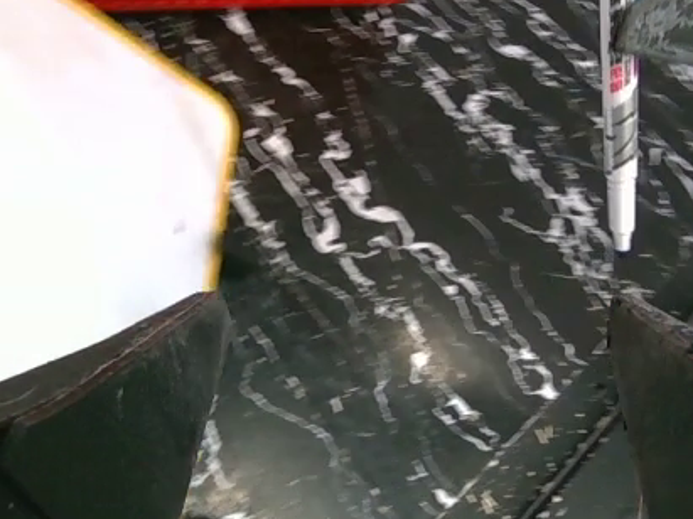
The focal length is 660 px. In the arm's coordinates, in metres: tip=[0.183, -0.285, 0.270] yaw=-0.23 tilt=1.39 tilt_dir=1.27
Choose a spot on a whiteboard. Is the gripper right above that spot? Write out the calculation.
Whiteboard: pixel (56, 160)
Going straight down, the gripper lands at: (240, 472)
Offset right in the picture ≈ -0.116 m
Offset up in the picture ≈ 0.120 m
Picture right, in the arm's axes = (cos(yaw), sin(yaw)) = (cos(-0.23), sin(-0.23)) = (0.974, -0.228)
Picture up, in the arm's axes = (-sin(yaw), cos(yaw)) = (0.228, 0.974)
Move = offset right * picture right + offset up * picture up = -0.116 * (0.974, -0.228) + 0.120 * (0.228, 0.974) = (-0.086, 0.143) m
New position = tip + move = (0.183, -0.285) + (-0.086, 0.143) = (0.097, -0.142) m
Length of the move = sqrt((-0.086)^2 + 0.143^2) = 0.167 m
Lined up (within 0.02 m)? 0.167 >= 0.02, so no
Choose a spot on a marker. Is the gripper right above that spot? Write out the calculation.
Marker: pixel (614, 113)
Going straight down, the gripper lands at: (240, 472)
Offset right in the picture ≈ 0.063 m
Offset up in the picture ≈ 0.073 m
Picture right, in the arm's axes = (cos(yaw), sin(yaw)) = (cos(-0.23), sin(-0.23)) = (0.974, -0.228)
Picture up, in the arm's axes = (-sin(yaw), cos(yaw)) = (0.228, 0.974)
Move = offset right * picture right + offset up * picture up = 0.063 * (0.974, -0.228) + 0.073 * (0.228, 0.974) = (0.078, 0.057) m
New position = tip + move = (0.183, -0.285) + (0.078, 0.057) = (0.261, -0.228) m
Length of the move = sqrt(0.078^2 + 0.057^2) = 0.097 m
Lined up (within 0.02 m)? 0.097 >= 0.02, so no
